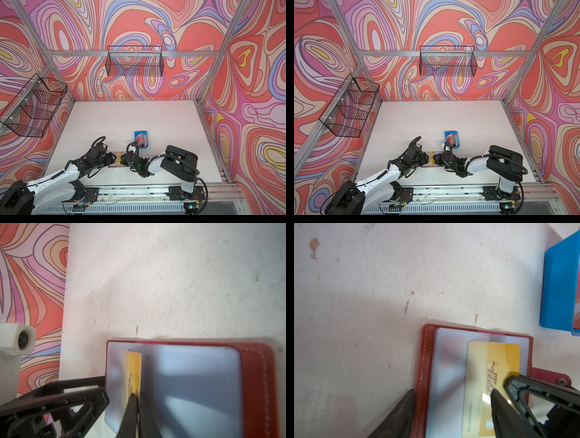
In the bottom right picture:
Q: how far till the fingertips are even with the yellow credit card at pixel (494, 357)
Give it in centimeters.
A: Roughly 2.9cm.
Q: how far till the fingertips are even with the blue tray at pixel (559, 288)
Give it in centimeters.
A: Roughly 10.6cm.
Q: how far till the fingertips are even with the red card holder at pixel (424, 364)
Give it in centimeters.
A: Roughly 1.3cm.
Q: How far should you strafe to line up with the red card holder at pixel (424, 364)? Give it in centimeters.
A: Estimate: 2.2cm left.
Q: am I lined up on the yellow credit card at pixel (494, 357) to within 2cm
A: Nope.
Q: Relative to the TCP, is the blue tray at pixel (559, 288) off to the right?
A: Yep.
